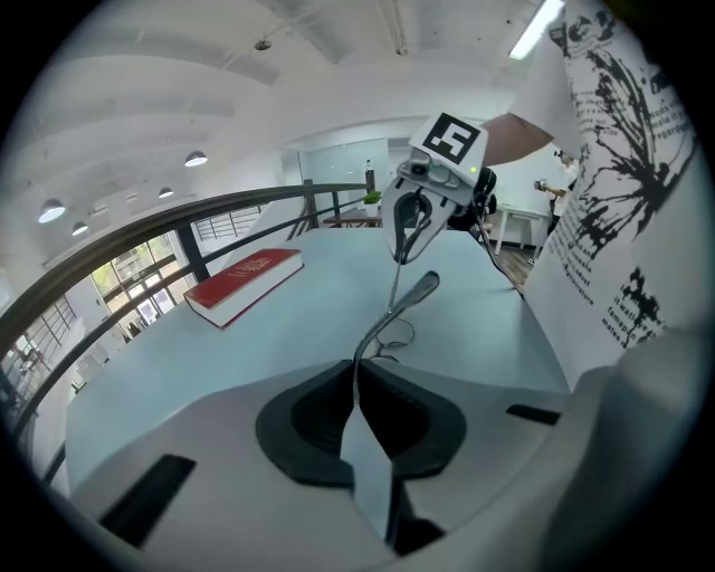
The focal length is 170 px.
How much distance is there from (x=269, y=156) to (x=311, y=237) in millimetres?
4552

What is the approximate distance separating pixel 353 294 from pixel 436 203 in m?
0.21

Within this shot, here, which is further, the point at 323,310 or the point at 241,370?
the point at 323,310

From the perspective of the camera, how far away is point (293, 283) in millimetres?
387

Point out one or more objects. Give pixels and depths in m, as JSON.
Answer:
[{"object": "lenses", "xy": [391, 332], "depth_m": 0.233}]

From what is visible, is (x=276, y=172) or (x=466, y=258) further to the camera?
(x=276, y=172)

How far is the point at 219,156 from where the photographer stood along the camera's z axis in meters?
3.31

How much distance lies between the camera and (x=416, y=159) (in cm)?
16.8

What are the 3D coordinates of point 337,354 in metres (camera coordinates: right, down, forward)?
(-0.023, 0.095, 0.206)

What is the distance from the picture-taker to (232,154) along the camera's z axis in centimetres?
334.6

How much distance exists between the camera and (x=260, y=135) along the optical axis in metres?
3.16

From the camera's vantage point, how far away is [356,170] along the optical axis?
453.5 cm

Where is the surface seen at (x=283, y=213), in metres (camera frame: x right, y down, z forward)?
(-1.458, -1.358, 3.124)

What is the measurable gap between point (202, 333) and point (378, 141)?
5.78 meters

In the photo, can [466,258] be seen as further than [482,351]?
Yes

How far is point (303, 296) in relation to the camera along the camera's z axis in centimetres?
33.4

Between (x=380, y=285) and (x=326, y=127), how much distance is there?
4.32m

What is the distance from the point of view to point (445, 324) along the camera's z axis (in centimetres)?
23.3
